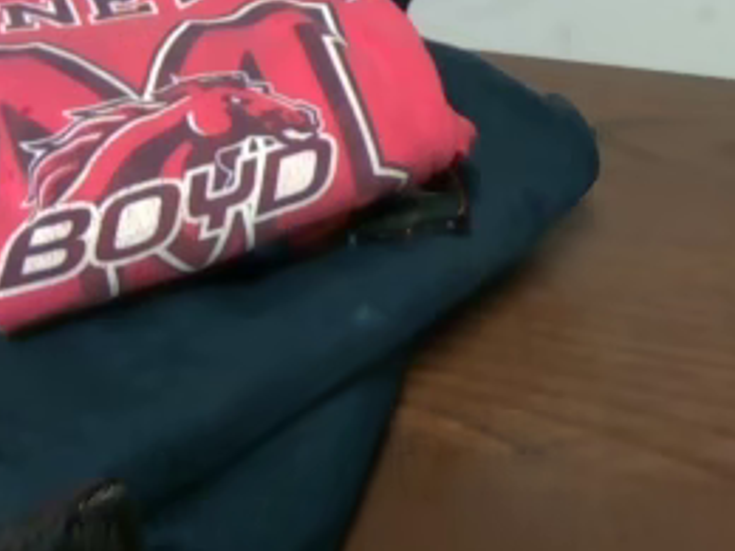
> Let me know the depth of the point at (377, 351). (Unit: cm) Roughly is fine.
31 cm
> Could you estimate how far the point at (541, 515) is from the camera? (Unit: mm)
299 mm
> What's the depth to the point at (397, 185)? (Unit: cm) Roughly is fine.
30 cm
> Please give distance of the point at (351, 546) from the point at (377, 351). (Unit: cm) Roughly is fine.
6 cm
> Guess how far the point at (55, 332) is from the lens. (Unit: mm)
290 mm
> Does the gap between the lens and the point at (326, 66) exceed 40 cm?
No
